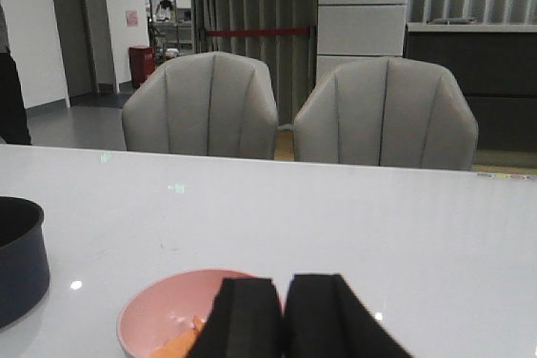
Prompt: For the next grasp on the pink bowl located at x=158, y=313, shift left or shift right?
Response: left

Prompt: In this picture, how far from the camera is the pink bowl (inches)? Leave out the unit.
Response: 16.9

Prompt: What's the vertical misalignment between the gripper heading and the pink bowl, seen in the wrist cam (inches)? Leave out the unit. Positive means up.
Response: -7.5

